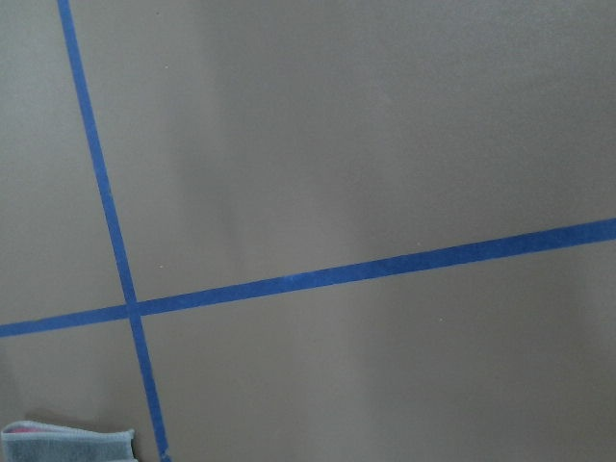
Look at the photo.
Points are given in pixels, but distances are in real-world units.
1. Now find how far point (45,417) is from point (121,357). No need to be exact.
About 10 cm, straight-line.
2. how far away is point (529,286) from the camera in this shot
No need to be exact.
Approximately 23 cm.
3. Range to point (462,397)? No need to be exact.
It's about 24 cm away.
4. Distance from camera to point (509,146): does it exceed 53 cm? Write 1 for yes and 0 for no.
0
